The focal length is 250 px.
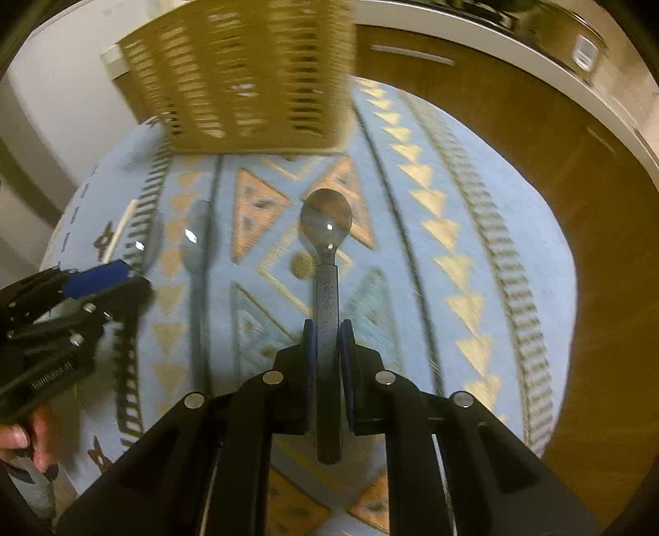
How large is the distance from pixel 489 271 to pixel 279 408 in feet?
0.50

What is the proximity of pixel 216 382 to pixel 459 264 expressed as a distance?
0.17 m

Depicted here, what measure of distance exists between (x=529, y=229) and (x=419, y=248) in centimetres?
11.0

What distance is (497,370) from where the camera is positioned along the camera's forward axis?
0.12 meters

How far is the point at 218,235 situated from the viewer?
0.542 ft

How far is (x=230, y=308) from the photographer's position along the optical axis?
0.14m

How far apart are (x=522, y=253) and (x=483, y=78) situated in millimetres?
391

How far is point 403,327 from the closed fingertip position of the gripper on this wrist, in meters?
0.04

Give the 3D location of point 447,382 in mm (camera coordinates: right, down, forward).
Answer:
(67, 64, 122)

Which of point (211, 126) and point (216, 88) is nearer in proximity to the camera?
point (216, 88)

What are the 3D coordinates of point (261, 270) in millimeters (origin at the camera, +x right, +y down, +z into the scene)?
(-41, 1, 154)

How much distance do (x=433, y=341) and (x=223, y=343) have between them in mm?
122

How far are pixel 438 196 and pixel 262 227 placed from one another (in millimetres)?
129

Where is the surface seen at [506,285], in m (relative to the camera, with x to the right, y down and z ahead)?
(0.122, 0.012, 0.142)

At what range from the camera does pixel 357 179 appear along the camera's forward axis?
7.04 inches

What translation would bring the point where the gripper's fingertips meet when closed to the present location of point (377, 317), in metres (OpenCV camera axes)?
(0.027, -0.009, 0.010)

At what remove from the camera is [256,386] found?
0.07 m

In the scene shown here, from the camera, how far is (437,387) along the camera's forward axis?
4.78 inches

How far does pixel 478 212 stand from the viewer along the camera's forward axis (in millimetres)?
165

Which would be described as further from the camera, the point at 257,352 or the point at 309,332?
the point at 257,352

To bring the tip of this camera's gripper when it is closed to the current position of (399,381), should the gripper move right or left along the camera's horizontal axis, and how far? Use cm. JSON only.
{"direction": "right", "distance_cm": 2.3}

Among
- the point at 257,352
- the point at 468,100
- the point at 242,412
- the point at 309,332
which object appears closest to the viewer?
the point at 242,412

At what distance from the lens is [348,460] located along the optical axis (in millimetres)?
107

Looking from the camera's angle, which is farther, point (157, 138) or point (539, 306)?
point (157, 138)

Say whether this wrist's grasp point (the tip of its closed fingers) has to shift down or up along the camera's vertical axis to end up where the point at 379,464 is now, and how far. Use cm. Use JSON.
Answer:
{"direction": "down", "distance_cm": 7.0}

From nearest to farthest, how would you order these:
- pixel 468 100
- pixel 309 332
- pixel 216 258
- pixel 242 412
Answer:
pixel 242 412 < pixel 309 332 < pixel 216 258 < pixel 468 100

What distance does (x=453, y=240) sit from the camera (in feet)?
0.51
